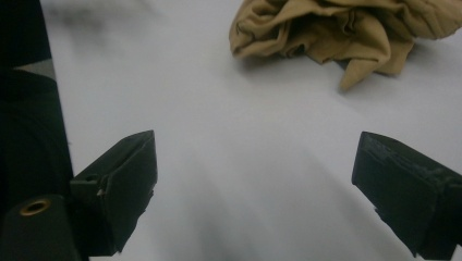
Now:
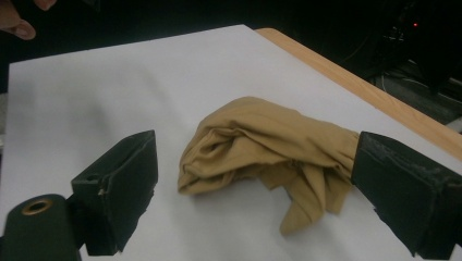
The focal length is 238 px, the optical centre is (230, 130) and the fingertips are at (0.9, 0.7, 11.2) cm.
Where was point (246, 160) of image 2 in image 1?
[303, 9]
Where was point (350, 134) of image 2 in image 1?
out of view
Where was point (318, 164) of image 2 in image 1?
[382, 7]
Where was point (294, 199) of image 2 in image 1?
[352, 58]
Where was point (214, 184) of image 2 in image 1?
[269, 41]
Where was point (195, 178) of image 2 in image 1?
[249, 40]
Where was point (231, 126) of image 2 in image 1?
out of view
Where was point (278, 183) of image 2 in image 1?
[329, 55]
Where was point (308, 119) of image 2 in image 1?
out of view
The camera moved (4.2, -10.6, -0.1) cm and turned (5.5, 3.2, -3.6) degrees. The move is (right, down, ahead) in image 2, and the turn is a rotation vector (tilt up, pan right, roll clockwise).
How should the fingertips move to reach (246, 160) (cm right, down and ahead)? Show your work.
Match in image 1: (303, 9)
Lens distortion: small
Without the rotation = (303, 9) rotated by (-5.5, -3.2, 3.6) degrees = (292, 42)
Shift in y = 42 - 160 = -118 px
Pixels from centre = 42 - 130 = -88 px
Depth = (focal length * move down - pixels from centre * move ahead) / shift = (238 * (-10.6) - (-88) * (-0.1)) / (-118) = (-2522.8 - 8.8) / (-118) = -2531.6 / (-118) = 21.5 cm
Right of the camera = (x - centre x) * depth / focal length = (246 - 230) * 21.5 / 238 = 1.4 cm
Down from the camera = (y - centre y) * depth / focal length = (160 - 130) * 21.5 / 238 = 2.7 cm
Offset = (right, down, depth) - fingertips = (1.4, 2.7, 21.5) - (0.9, 0.7, 11.2) = (0.5, 2.0, 10.3) cm
Would the fingertips close on that exact spot? no
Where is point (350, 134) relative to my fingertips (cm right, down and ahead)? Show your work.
Match in image 1: out of view, so can't triangulate
Depth by eye: about 23.9 cm
Right of the camera = (x - centre x) * depth / focal length = (350 - 230) * 23.9 / 238 = 12.1 cm
Down from the camera = (y - centre y) * depth / focal length = (134 - 130) * 23.9 / 238 = 0.4 cm
Offset = (right, down, depth) - fingertips = (12.1, 0.4, 23.9) - (0.9, 0.7, 11.2) = (11.2, -0.3, 12.7) cm
Would the fingertips close on that exact spot? no
